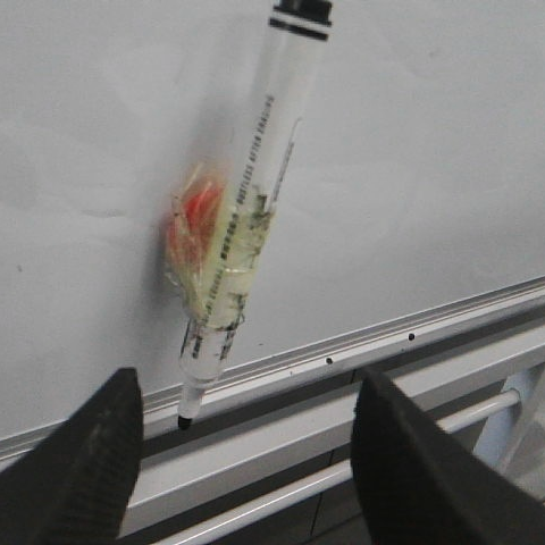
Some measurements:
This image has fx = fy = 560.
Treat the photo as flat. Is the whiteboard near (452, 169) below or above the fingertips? above
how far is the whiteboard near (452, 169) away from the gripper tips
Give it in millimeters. 133mm
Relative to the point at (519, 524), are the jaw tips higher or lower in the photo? higher
